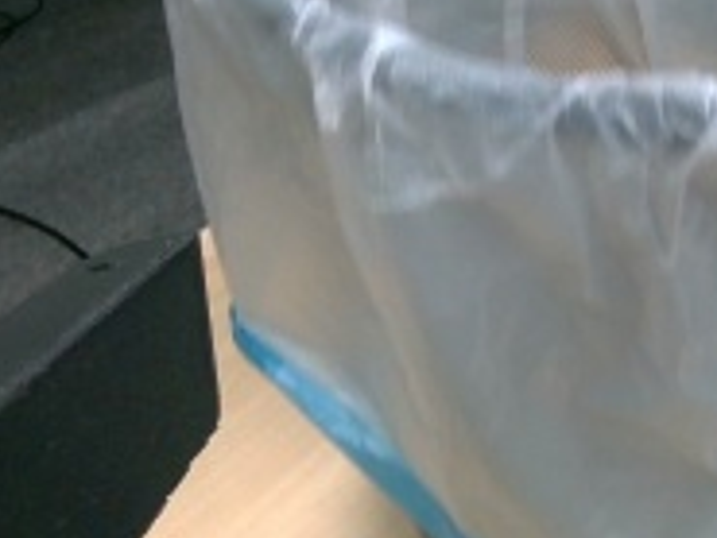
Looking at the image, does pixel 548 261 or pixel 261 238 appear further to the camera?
pixel 261 238

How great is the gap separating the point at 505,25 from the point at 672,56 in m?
0.072

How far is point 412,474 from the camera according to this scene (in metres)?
0.240

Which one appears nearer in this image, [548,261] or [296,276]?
[548,261]

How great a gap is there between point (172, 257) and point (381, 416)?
167 millimetres

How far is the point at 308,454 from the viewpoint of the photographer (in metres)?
0.405

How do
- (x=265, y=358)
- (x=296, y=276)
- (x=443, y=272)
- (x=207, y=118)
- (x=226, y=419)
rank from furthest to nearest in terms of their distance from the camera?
(x=226, y=419) → (x=265, y=358) → (x=296, y=276) → (x=207, y=118) → (x=443, y=272)

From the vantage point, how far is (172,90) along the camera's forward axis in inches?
71.83

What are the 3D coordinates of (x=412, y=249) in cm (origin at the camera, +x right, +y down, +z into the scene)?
(1.0, -0.4, 15.6)

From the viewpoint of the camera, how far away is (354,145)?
15.1cm

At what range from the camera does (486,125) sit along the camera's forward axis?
0.140m

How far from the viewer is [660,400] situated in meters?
0.163

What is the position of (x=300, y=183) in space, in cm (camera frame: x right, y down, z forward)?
(-1.3, -2.0, 20.3)

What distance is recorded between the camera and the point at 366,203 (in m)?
0.155

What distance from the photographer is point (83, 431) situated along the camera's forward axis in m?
0.075

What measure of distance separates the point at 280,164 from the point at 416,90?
0.066m

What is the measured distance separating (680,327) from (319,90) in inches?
3.12

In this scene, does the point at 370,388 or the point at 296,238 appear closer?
the point at 296,238

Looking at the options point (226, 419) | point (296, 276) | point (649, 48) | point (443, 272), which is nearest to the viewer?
point (443, 272)

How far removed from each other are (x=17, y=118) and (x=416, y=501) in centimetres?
174.8

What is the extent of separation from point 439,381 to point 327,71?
0.218ft

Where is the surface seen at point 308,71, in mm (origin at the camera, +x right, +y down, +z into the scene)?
(-9, -36, 155)

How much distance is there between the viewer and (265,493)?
0.394 metres
